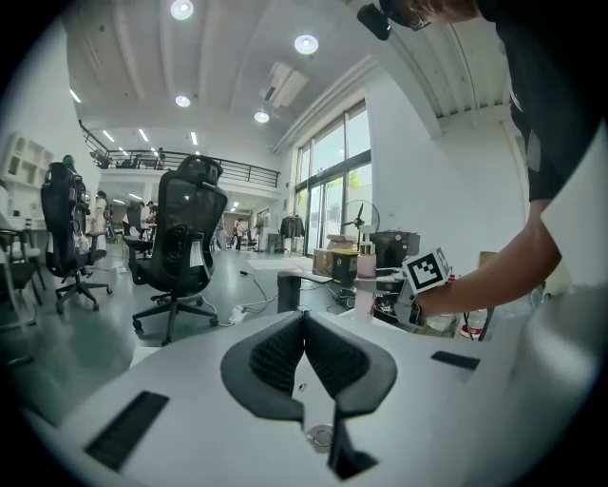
<question>need distance the point at (276, 235) to the point at (290, 113)
[m]</question>
<answer>5.32</answer>
<question>Does the point at (290, 113) fall at a range of less than 11 meters from the camera?</question>
<answer>yes</answer>
<question>Estimate how far from the lens the point at (244, 314) is. [m]</question>
<answer>1.21</answer>
<question>i need the depth for the point at (186, 186)
[m]</question>
<answer>0.67</answer>
<question>Range to the point at (266, 118)? [m]</question>
<answer>4.56</answer>
<question>What's farther from the viewpoint: the point at (237, 303) or the point at (182, 142)?</question>
<answer>point at (182, 142)</answer>
<question>Kindly provide the distance between the point at (182, 142) and the point at (244, 314). [m]</question>
<answer>7.74</answer>
